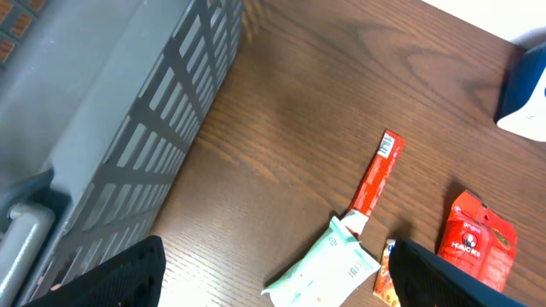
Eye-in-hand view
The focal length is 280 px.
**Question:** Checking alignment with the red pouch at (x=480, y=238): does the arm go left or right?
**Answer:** Right!

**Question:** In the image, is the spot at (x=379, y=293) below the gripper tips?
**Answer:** Yes.

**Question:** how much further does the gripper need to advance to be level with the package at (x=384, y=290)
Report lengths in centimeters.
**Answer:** Roughly 16.2 centimeters.

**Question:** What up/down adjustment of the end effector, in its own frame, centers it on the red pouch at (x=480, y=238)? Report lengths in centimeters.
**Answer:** It's 17.0 centimeters down.

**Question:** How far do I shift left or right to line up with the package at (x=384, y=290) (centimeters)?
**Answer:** 13.7 centimeters right, more or less.

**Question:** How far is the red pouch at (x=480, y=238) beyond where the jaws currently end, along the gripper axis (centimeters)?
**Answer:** About 18.7 centimeters, forward only.

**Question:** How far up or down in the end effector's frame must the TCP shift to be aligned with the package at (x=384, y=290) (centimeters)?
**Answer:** It's 23.1 centimeters down in the gripper's frame.

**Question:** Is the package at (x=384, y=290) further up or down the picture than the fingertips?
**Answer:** The package at (x=384, y=290) is further down in the picture.

